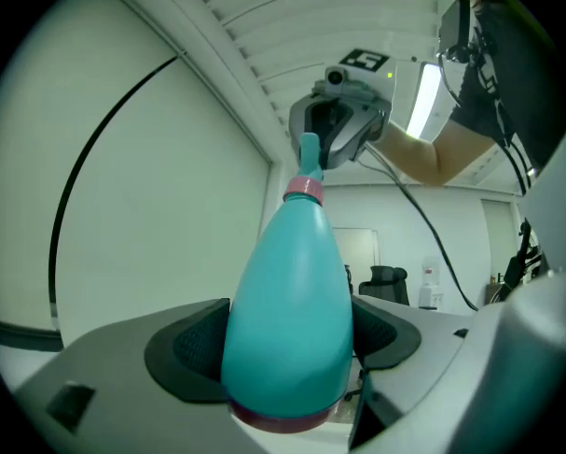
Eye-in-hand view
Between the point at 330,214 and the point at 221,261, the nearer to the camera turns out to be the point at 221,261.
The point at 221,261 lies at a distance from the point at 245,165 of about 1.11 m.
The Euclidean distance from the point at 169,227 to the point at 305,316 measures 1.11 m.
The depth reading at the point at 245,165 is 1.58 m.
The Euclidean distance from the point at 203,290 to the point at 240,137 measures 1.63 m.
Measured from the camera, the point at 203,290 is 1.08 m away.
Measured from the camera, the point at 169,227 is 0.83 m away.
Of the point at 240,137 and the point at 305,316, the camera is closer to the point at 305,316.
